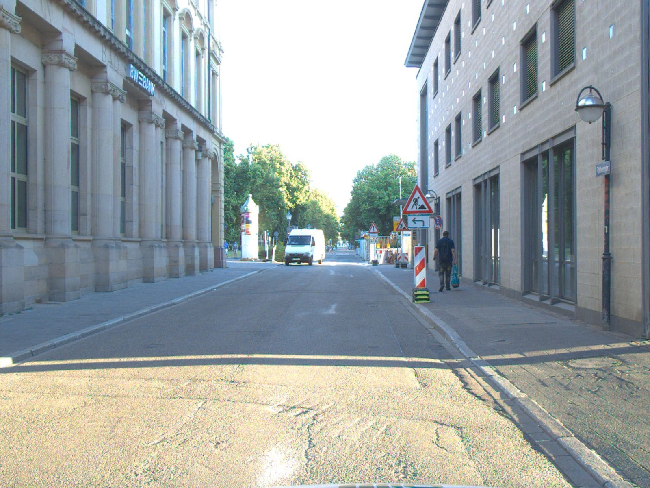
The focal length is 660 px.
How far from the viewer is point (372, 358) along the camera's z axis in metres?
9.07

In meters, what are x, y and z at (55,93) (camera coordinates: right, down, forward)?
(-6.68, -3.55, 16.59)

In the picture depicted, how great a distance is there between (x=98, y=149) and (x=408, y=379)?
14.8 meters

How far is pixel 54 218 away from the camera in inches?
654

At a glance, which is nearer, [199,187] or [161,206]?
[161,206]

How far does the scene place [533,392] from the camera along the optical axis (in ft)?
22.4

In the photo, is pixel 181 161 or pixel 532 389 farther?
pixel 181 161

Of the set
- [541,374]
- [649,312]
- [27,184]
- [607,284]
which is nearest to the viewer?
[541,374]

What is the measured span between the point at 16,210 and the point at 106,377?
9.27 m

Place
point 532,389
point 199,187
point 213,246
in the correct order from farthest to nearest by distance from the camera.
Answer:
point 213,246 → point 199,187 → point 532,389

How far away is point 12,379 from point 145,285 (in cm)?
1494

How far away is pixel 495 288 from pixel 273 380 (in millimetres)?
12395

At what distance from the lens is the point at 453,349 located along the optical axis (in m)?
9.90

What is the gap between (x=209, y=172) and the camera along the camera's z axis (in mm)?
33834

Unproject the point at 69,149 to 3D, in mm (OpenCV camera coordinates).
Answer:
(-6456, -2273, 16935)

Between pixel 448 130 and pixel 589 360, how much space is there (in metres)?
20.4

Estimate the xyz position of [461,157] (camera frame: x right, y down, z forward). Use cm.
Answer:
(504, -304, 2407)

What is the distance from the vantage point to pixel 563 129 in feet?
41.6

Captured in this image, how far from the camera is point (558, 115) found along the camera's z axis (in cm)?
1300

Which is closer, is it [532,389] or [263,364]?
[532,389]

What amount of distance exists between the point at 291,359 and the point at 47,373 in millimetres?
3061

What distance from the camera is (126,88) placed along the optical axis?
2216cm

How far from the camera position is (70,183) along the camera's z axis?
1688 cm
